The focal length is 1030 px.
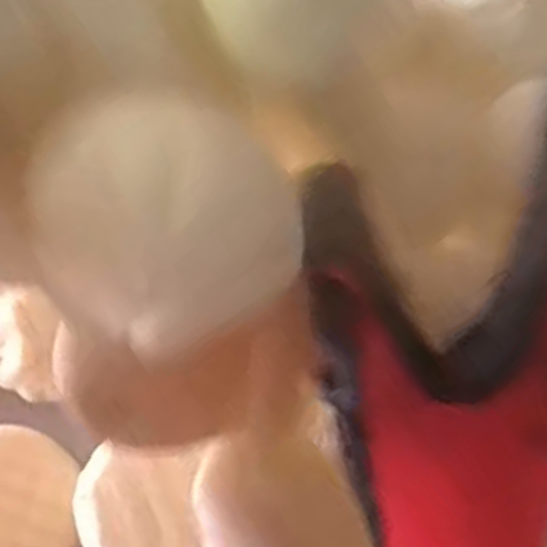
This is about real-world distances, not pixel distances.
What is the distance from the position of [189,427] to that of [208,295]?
0.11m

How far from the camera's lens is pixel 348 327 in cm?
28.4

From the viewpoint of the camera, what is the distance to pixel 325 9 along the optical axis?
28.1 cm

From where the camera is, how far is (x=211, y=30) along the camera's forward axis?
0.908 ft

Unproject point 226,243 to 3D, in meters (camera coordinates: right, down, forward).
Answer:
(-0.012, -0.008, 0.261)

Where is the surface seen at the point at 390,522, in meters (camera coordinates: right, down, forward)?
(0.032, 0.068, 0.278)

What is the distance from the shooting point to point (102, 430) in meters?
0.36

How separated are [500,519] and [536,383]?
38 millimetres

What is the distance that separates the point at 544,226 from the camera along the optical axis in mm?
299

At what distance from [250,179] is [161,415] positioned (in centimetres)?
12.7

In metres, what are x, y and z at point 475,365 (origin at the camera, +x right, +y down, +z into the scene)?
(0.056, 0.026, 0.286)

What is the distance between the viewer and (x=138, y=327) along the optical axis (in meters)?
0.27

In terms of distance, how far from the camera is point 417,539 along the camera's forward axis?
10.87 inches

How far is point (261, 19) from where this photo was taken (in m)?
0.28

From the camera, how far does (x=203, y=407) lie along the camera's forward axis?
1.171 feet
